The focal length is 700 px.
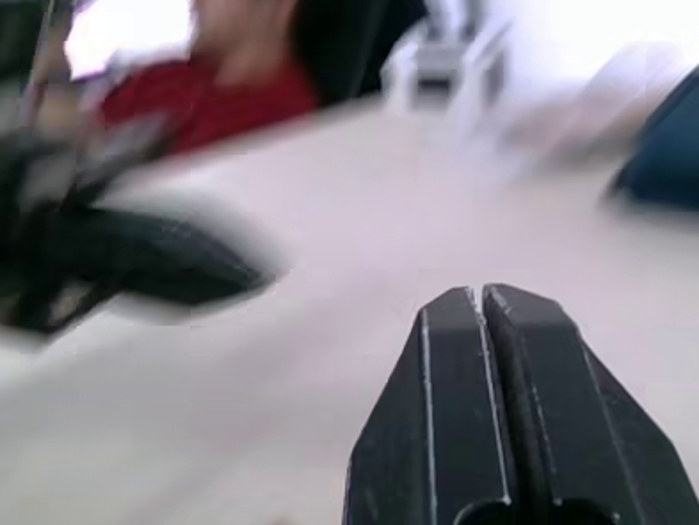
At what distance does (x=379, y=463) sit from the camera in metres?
0.065

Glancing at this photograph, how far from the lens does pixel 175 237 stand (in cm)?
21.1

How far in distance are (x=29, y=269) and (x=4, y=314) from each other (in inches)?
0.61

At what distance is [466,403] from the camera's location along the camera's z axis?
0.219 ft

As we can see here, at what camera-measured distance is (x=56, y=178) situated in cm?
22.0

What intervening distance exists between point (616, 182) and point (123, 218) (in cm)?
37.0

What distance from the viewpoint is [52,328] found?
0.224 m

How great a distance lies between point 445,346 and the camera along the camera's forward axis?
0.246 feet

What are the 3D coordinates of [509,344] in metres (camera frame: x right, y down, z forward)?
(0.017, 0.009, 0.074)

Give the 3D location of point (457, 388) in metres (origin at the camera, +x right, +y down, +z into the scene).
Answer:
(0.011, 0.013, 0.068)

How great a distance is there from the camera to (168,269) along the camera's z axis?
21.5 centimetres

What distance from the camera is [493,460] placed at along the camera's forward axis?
0.061 m

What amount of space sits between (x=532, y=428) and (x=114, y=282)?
0.182 meters

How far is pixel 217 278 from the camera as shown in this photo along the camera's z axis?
0.214 meters

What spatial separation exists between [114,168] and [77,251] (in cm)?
3.3

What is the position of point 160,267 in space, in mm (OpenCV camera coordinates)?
(-55, 2, 215)
